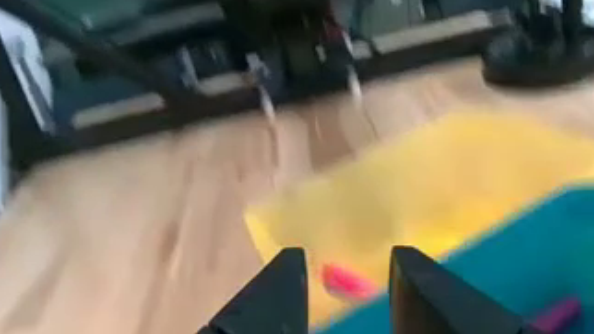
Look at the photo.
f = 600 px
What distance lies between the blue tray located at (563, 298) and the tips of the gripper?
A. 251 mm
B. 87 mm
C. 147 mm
A
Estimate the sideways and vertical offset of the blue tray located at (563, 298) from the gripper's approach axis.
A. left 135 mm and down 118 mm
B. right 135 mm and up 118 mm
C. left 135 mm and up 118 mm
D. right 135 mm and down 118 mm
D
